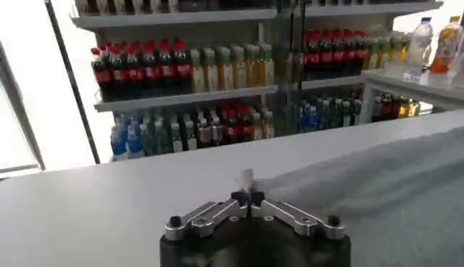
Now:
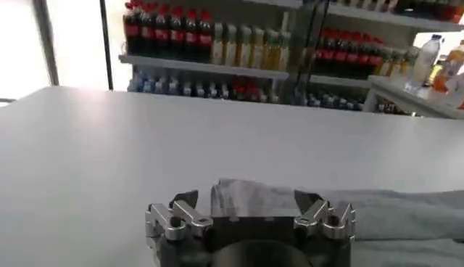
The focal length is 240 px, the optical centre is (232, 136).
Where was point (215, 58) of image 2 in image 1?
[198, 86]
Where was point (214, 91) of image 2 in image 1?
[204, 120]
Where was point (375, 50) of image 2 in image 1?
[359, 43]
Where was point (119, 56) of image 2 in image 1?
[95, 106]
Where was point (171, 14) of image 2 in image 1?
[142, 51]
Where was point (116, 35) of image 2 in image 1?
[90, 82]
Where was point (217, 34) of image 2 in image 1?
[195, 61]
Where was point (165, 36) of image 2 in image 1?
[140, 75]
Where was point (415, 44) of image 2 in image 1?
[394, 29]
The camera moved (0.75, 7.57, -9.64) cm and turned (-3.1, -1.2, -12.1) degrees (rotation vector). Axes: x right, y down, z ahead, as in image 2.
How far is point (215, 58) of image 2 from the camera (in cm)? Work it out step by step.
In image 1: (198, 86)
Lens distortion: small
Corrected for the turn = (198, 86) rotated by (3.1, 1.2, 12.1) degrees = (215, 67)
Shift in y = 67 - 58 = 9 px, too small to triangulate
Estimated depth ≈ 125.5 cm
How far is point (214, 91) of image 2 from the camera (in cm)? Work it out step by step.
In image 1: (204, 120)
Lens distortion: small
Corrected for the turn = (204, 120) rotated by (3.1, 1.2, 12.1) degrees = (214, 102)
Shift in y = 102 - 91 = 11 px
Pixels from centre = 102 - 136 = -34 px
Depth = (focal length × move down - pixels from centre × move ahead) / shift = (240 × 7.57 - (-34) × (-9.64)) / 11 = (1816.8 - 327.76) / 11 = 1489.04 / 11 = 135.4 cm
